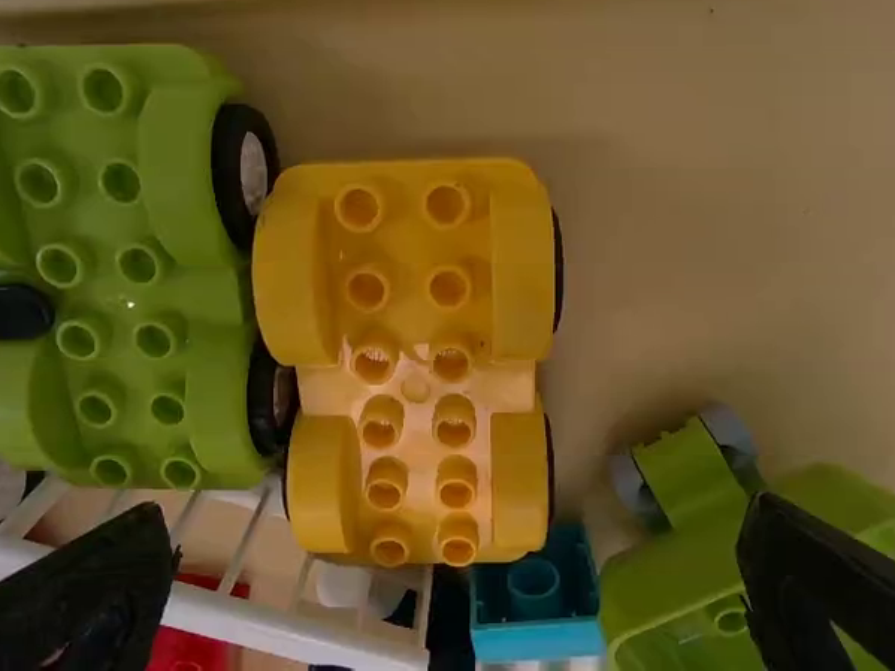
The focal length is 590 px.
Measured against the claw, the white fence at pixel (283, 623) lies left.
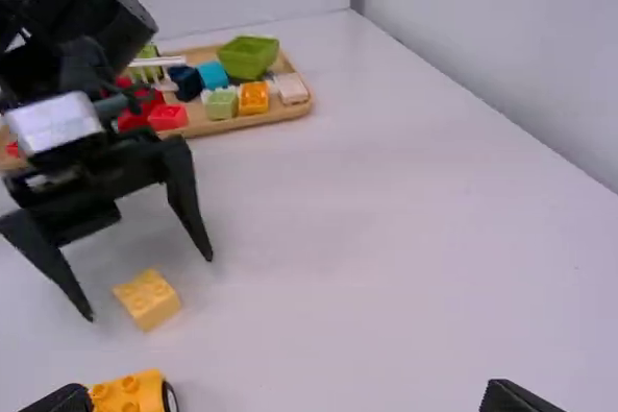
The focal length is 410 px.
Measured against the claw, the light green block at pixel (220, 102) lies left.
